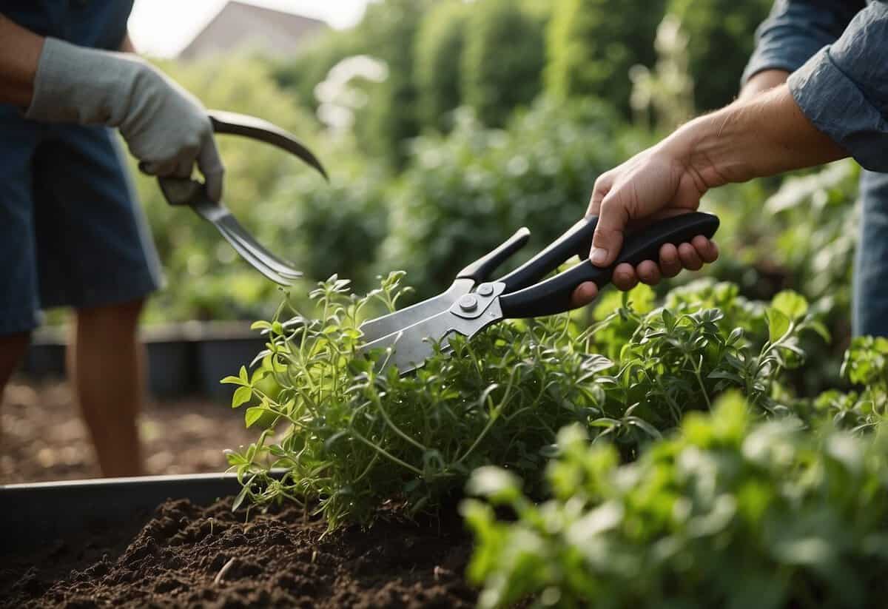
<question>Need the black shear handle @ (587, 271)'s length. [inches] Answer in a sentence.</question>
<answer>End to end, the black shear handle @ (587, 271) spans about 7.0in.</answer>
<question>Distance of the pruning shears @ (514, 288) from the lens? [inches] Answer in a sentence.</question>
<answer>The pruning shears @ (514, 288) lies at roughly 37.0in from the camera.</answer>
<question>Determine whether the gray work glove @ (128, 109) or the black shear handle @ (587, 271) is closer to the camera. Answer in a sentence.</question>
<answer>For the gray work glove @ (128, 109) versus the black shear handle @ (587, 271), closer to the camera is the black shear handle.</answer>
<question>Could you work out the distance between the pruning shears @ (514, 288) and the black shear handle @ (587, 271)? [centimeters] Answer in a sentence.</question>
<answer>The straight-line distance between the pruning shears @ (514, 288) and the black shear handle @ (587, 271) is 5.8cm.</answer>
